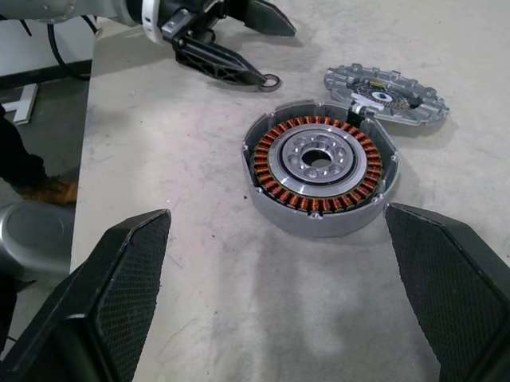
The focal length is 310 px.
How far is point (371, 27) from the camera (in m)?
0.32
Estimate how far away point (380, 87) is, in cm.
24.9
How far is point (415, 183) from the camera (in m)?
0.20
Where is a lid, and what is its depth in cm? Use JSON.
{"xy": [401, 101], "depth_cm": 23.5}
